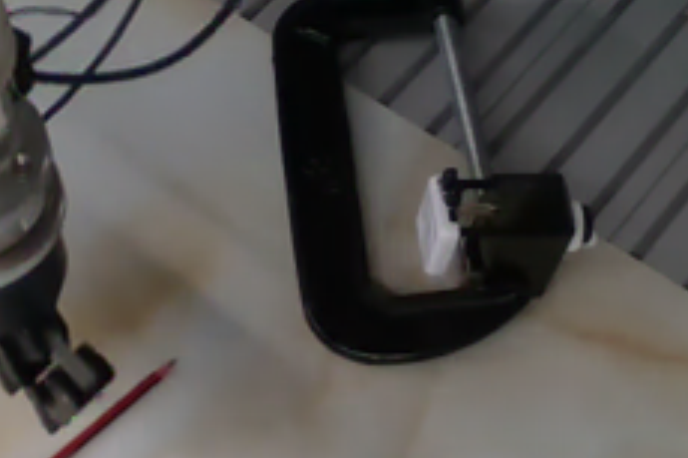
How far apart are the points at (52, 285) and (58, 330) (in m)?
0.03
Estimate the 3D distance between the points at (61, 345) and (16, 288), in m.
0.05
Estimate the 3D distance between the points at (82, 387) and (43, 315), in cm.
3.9
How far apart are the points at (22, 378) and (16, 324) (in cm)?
5.8
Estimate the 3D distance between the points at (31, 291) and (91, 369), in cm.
5.1
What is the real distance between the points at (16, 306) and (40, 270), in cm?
2.0
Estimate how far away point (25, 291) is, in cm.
62.4
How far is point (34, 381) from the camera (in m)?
0.69
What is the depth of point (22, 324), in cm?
63.8
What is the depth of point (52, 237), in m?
0.63
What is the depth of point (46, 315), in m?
0.65
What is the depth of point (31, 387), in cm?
69.3
